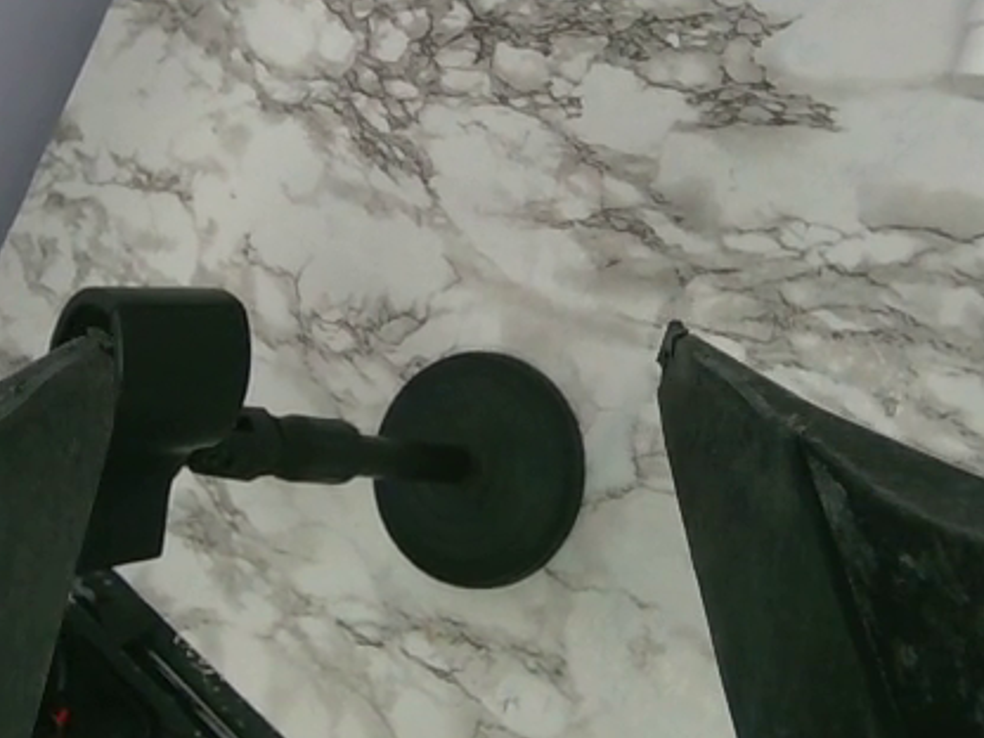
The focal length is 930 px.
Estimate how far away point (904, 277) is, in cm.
36.6
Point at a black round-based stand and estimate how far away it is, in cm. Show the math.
Location: (481, 531)
Edges: (478, 353), (478, 587)
Span in the image = 587 - 353 = 234 px
Physical span ~ 10.7 cm
Depth = focal length * physical span / span in the image = 930 * 10.7 / 234 = 42.5 cm
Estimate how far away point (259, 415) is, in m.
0.316
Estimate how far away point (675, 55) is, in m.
0.445
